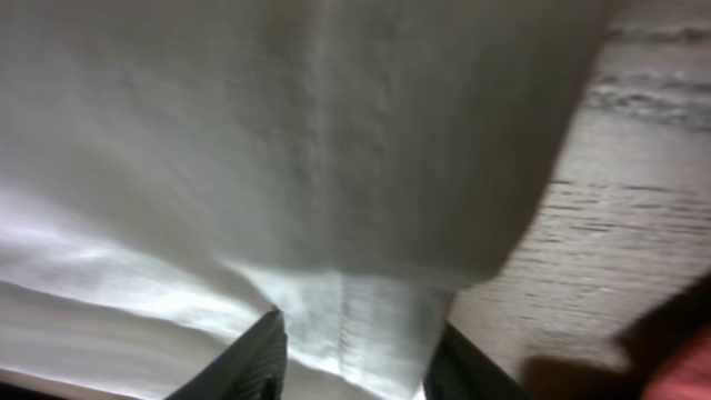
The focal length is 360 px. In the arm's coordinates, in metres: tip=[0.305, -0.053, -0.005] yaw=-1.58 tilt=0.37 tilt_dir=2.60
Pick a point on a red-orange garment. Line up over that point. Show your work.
Red-orange garment: at (682, 379)
Spot straight below the gripper: (351, 331)
Gap right in the image ≈ 0.068 m
Gap up in the image ≈ 0.016 m, ignoring height (the point only appears below the landing spot because of the viewpoint)
Image right, in the arm's axes = (cos(yaw), sin(yaw)) = (cos(-1.58), sin(-1.58)) = (-0.009, -1.000)
Image up, in the arm's axes = (-sin(yaw), cos(yaw)) = (1.000, -0.009)
Move = gap right · image right + gap up · image up = 0.068 · (-0.009, -1.000) + 0.016 · (1.000, -0.009) = (0.015, -0.068) m
Target = tip + move = (0.305, -0.053) + (0.015, -0.068) = (0.320, -0.121) m
Length of the move = √(0.015² + (-0.068)²) = 0.070 m
Lined up already (within 0.02 m)? 0.070 ≥ 0.02, so no
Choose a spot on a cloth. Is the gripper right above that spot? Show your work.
Cloth: at (280, 151)
Spot straight below the gripper: (351, 331)
Gap right in the image ≈ -0.014 m
Gap up in the image ≈ 0.053 m
Image right, in the arm's axes = (cos(yaw), sin(yaw)) = (cos(-1.58), sin(-1.58)) = (-0.009, -1.000)
Image up, in the arm's axes = (-sin(yaw), cos(yaw)) = (1.000, -0.009)
Move = gap right · image right + gap up · image up = -0.014 · (-0.009, -1.000) + 0.053 · (1.000, -0.009) = (0.053, 0.014) m
Target = tip + move = (0.305, -0.053) + (0.053, 0.014) = (0.358, -0.039) m
Length of the move = √(0.053² + 0.014²) = 0.055 m
Lined up (within 0.02 m)? 0.055 ≥ 0.02, so no
